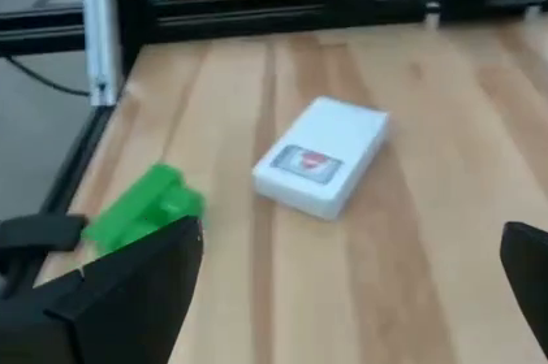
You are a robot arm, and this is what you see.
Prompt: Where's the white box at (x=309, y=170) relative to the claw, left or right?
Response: With the gripper as reference, the white box at (x=309, y=170) sits to the left.

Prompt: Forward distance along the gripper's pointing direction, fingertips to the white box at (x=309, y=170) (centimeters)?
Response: The fingertips would come level with the white box at (x=309, y=170) after a forward move of 16.3 cm.

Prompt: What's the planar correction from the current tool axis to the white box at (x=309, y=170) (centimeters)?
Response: In the end effector's frame, pointing the fingers straight at the white box at (x=309, y=170) calls for a shift of 1.4 cm left and 4.5 cm down.

